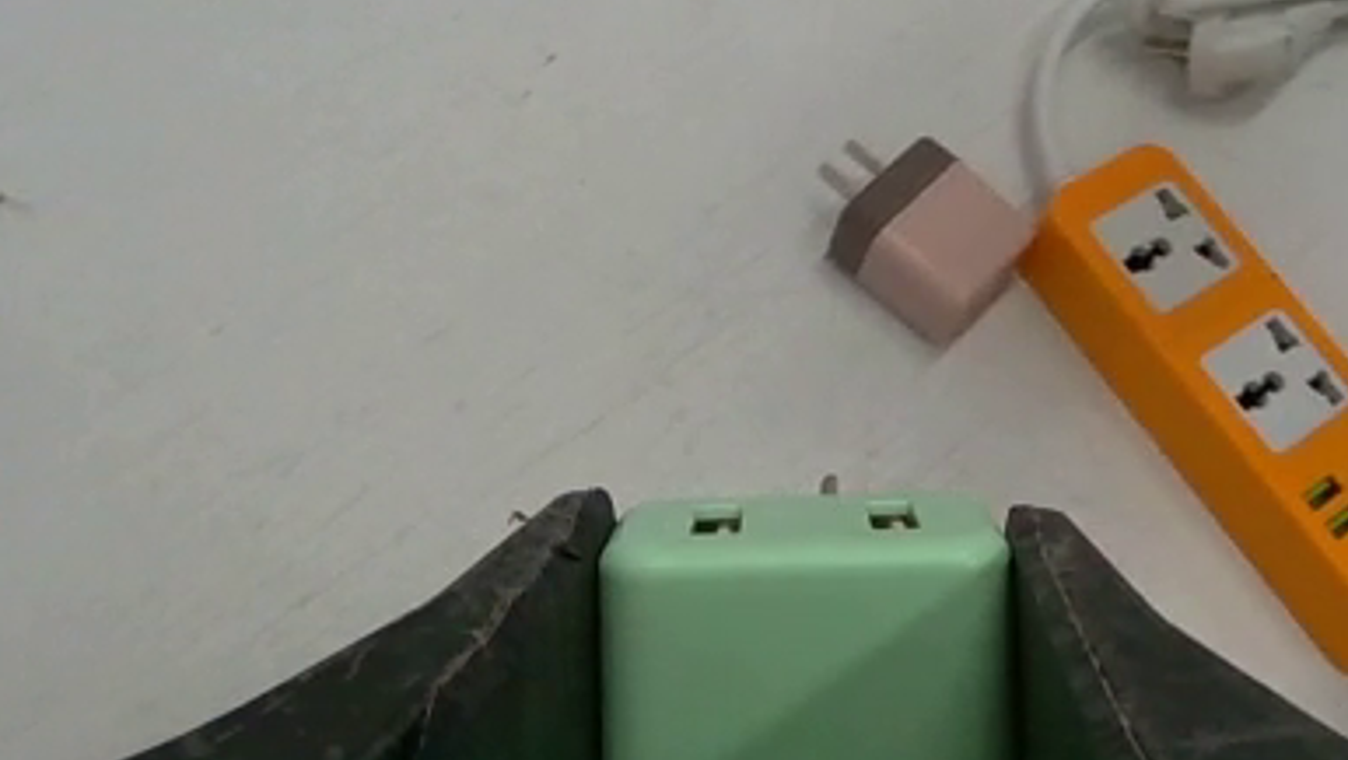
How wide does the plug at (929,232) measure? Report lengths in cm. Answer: 5.1
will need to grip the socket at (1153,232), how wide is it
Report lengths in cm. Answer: 3.3
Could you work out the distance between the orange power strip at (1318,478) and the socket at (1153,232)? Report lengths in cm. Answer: 8.3
